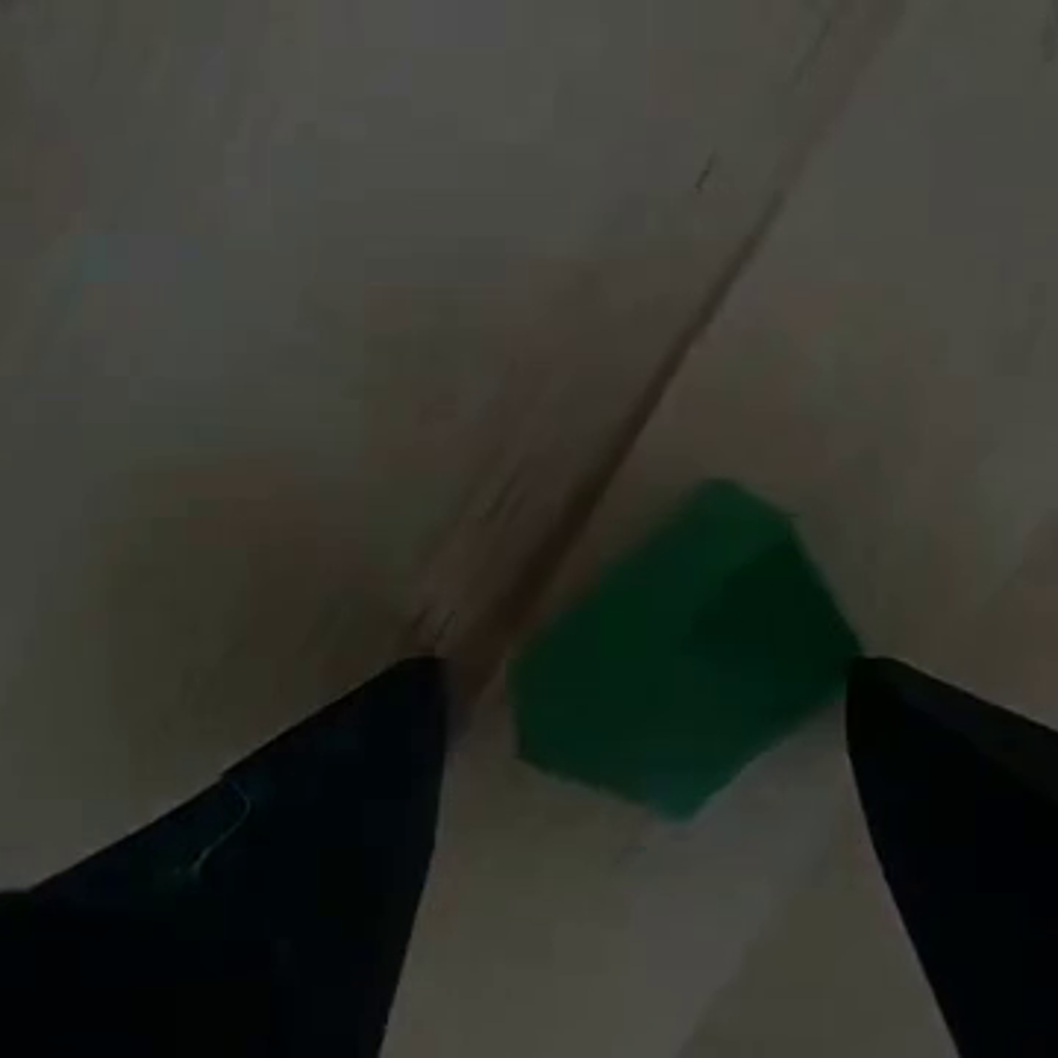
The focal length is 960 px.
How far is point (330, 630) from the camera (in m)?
0.107
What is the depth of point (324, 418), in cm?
10.3
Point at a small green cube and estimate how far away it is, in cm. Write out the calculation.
Location: (677, 648)
Opposite edges: (566, 778), (806, 557)
Size in the image = √((806 − 566)² + (778 − 557)²) = 326 px
Real size ≈ 3.7 cm
Depth = focal length × real size / size in the image = 960 × 3.7 / 326 = 10.9 cm
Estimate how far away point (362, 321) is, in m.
0.102
